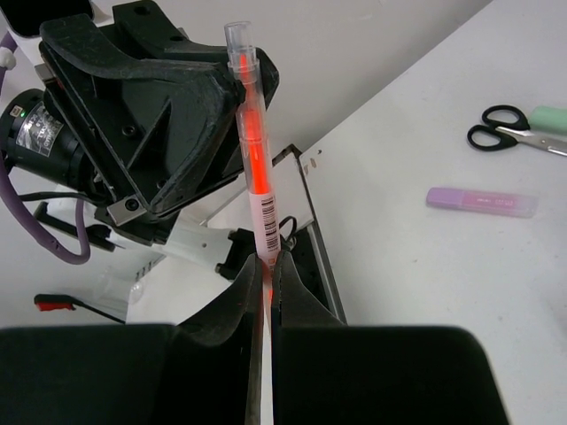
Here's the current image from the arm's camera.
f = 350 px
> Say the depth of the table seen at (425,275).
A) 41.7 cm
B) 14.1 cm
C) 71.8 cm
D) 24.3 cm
A
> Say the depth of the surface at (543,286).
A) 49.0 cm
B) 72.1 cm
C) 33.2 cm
C
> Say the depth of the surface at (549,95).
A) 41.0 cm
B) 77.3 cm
A
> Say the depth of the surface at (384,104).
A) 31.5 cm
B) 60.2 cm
B
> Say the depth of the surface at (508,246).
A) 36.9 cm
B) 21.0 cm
A
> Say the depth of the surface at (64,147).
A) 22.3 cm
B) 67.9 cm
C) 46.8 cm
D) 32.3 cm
A
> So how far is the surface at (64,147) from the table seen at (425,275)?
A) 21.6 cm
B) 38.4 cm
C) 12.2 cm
B
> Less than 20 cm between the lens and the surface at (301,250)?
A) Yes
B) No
B
